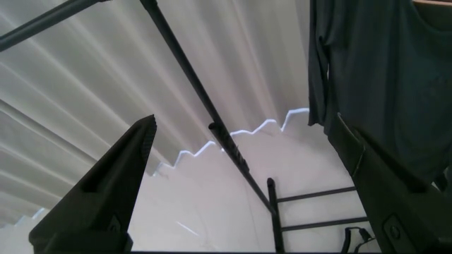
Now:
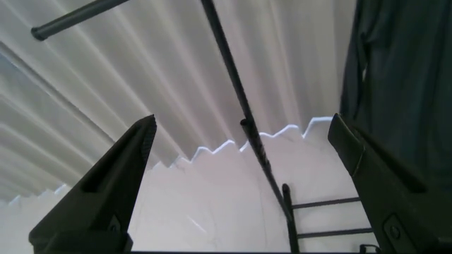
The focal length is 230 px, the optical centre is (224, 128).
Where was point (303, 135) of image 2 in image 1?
[281, 129]
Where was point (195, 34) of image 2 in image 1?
[162, 39]
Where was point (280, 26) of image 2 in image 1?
[246, 24]
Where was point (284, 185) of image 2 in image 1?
[269, 179]
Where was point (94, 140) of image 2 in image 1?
[70, 157]
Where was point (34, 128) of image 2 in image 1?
out of view
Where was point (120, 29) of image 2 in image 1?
[82, 41]
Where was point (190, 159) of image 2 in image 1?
[173, 164]
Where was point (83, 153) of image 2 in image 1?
[60, 175]
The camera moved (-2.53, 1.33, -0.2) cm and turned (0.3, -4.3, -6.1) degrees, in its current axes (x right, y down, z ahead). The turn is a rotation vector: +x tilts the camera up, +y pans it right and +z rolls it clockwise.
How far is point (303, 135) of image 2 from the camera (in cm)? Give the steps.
Match in image 1: (281, 129)
Lens distortion: small
With the camera's turn undone = (281, 129) rotated by (-0.3, 4.3, 6.1) degrees = (299, 137)
Shift in x = 299 - 303 = -4 px, too small to triangulate
Depth ≈ 141.3 cm
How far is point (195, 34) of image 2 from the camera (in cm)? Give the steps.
Match in image 1: (162, 39)
Lens distortion: small
With the camera's turn undone = (162, 39) rotated by (-0.3, 4.3, 6.1) degrees = (190, 37)
Shift in x = 190 - 195 = -5 px, too small to triangulate
Depth ≈ 101.9 cm
